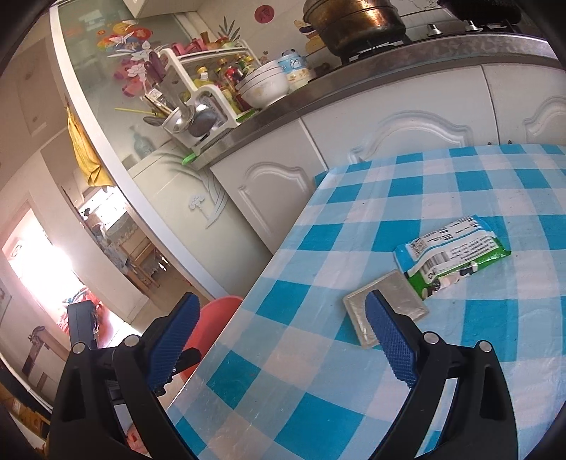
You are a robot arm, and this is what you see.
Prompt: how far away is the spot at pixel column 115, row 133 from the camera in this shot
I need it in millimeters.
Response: Close to 520mm.

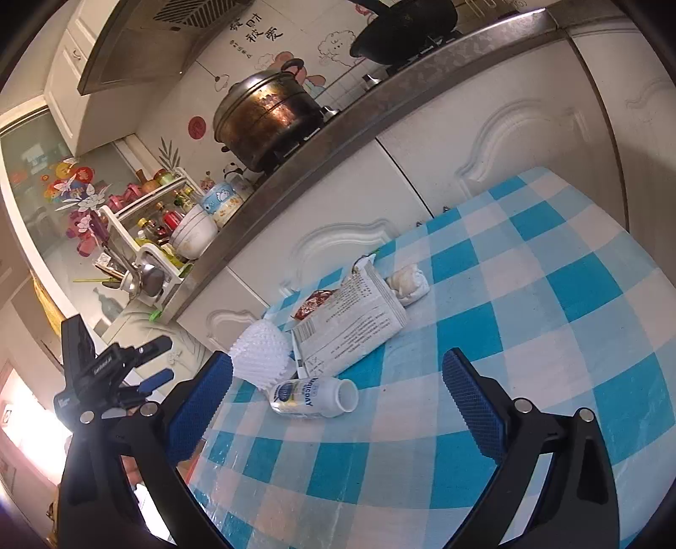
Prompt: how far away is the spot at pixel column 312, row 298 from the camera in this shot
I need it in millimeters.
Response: Close to 423mm.

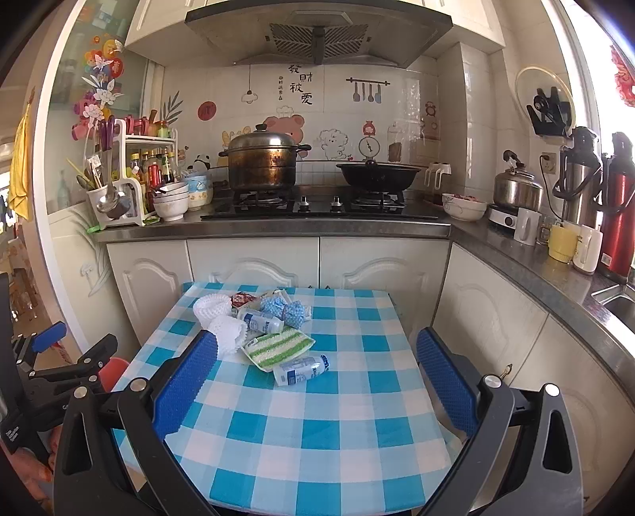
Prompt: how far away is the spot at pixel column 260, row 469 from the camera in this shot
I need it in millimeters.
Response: Close to 238mm.

